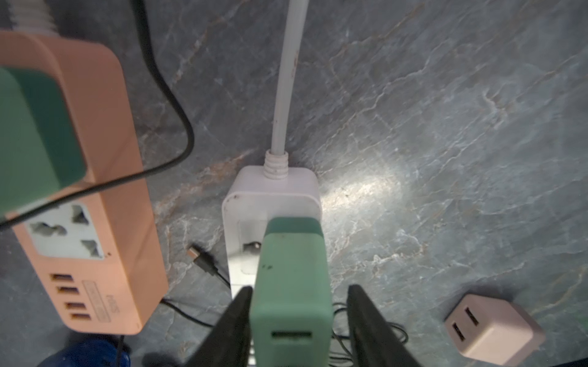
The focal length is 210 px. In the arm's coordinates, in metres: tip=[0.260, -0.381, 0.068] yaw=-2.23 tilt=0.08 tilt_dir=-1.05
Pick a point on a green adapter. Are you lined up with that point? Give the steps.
Green adapter: at (291, 286)
Where the gripper would land: (294, 230)
Gap right in the picture ≈ -0.002 m
Gap up in the picture ≈ 0.030 m, ignoring height (the point only appears below the landing spot because of the viewpoint)
Picture right, in the arm's axes = (cos(yaw), sin(yaw)) = (cos(-2.23), sin(-2.23)) = (-0.612, -0.790)
Picture up, in the arm's axes = (-sin(yaw), cos(yaw)) = (0.790, -0.612)
Move = gap right × picture right + gap up × picture up = -0.002 × (-0.612, -0.790) + 0.030 × (0.790, -0.612) = (0.025, -0.017) m
New position = tip + move = (0.260, -0.381) + (0.025, -0.017) = (0.285, -0.398) m
Distance to move = √(0.025² + (-0.017)²) = 0.030 m
Lined up (within 0.02 m)? 0.030 ≥ 0.02, so no
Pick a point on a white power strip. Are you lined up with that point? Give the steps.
White power strip: at (270, 194)
Where the gripper would land: (294, 230)
Gap right in the picture ≈ -0.011 m
Gap up in the picture ≈ 0.042 m
Picture right, in the arm's axes = (cos(yaw), sin(yaw)) = (cos(-2.23), sin(-2.23)) = (-0.612, -0.790)
Picture up, in the arm's axes = (-sin(yaw), cos(yaw)) = (0.790, -0.612)
Move = gap right × picture right + gap up × picture up = -0.011 × (-0.612, -0.790) + 0.042 × (0.790, -0.612) = (0.040, -0.017) m
New position = tip + move = (0.260, -0.381) + (0.040, -0.017) = (0.300, -0.398) m
Distance to move = √(0.040² + (-0.017)²) = 0.043 m
Lined up (within 0.02 m)? 0.043 ≥ 0.02, so no
